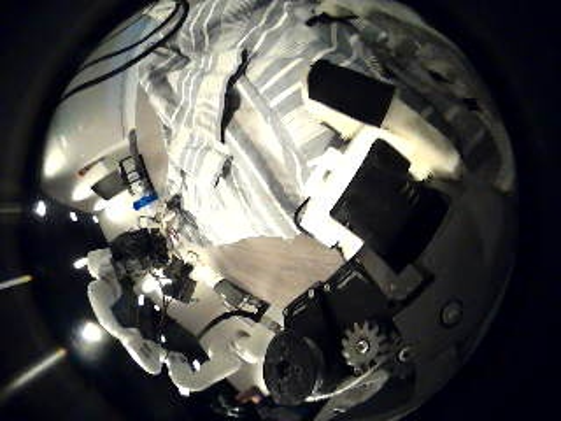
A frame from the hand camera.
camera depth of pixel x=195, y=167: 0.14 m
camera depth of pixel x=318, y=248: 0.15 m
camera depth of pixel x=221, y=158: 0.13 m
